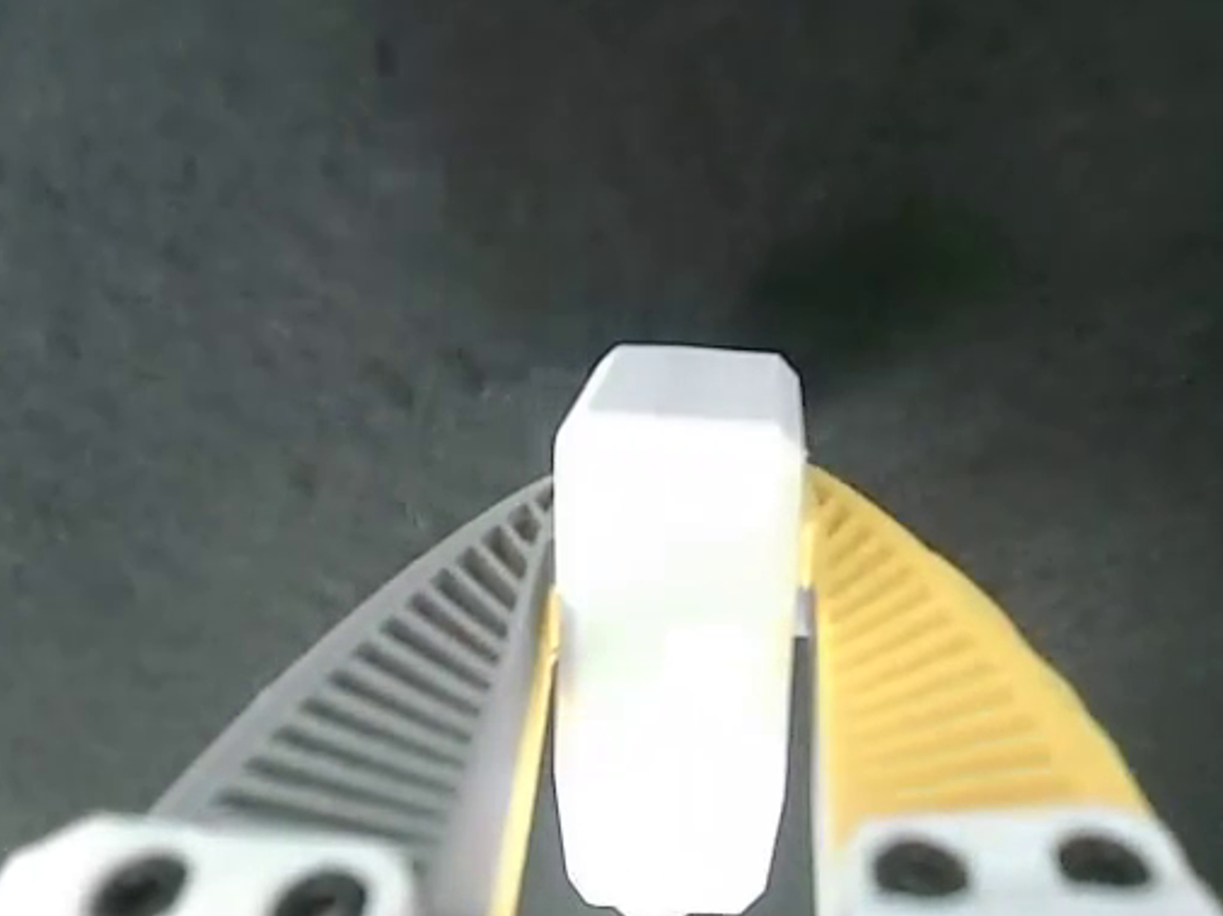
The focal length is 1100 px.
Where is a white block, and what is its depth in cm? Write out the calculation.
Position in the image: (675, 593)
Edges: (561, 636), (793, 636)
Size in the image = 793 - 561 = 232 px
Actual size ~ 2.3 cm
Depth = focal length * actual size / size in the image = 1100 * 2.3 / 232 = 10.9 cm
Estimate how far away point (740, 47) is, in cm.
12.3
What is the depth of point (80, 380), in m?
0.147
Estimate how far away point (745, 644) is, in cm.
10.8
